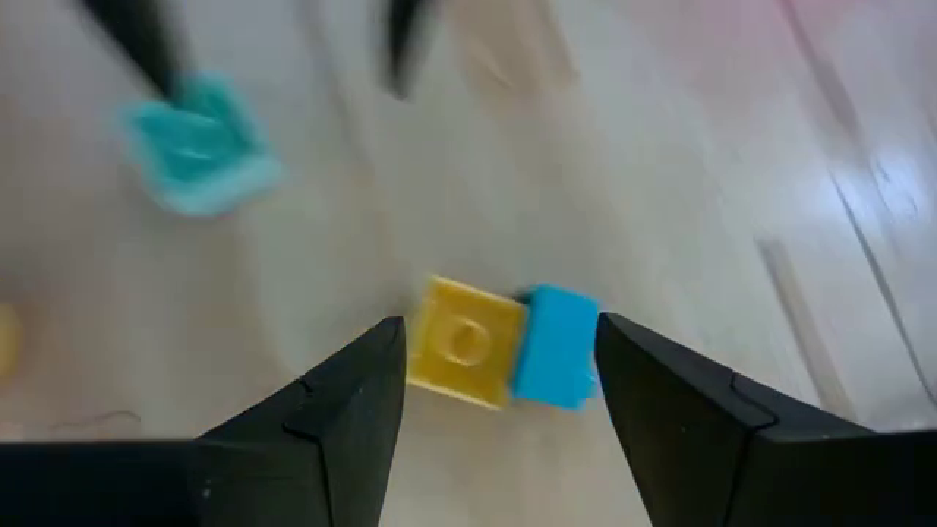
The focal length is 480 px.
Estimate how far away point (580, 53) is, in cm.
18.3
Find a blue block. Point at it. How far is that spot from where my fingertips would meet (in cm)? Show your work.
Where the fingertips would meet: pixel (512, 344), depth ~ 10.9 cm
Blue block: pixel (557, 347), depth ~ 13.3 cm
Ahead = object depth - fingertip depth = 13.3 - 10.9 = 2.4 cm
Right of the fingertips ~ 1.5 cm
Down from the fingertips ~ 0.5 cm
Distance = sqrt(ahead**2 + right**2 + down**2) = sqrt(2.4**2 + 1.5**2 + 0.5**2) = 2.9 cm
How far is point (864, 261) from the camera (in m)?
0.185
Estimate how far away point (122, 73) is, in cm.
16.1
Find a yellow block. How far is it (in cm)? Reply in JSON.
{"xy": [467, 340], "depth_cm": 14.1}
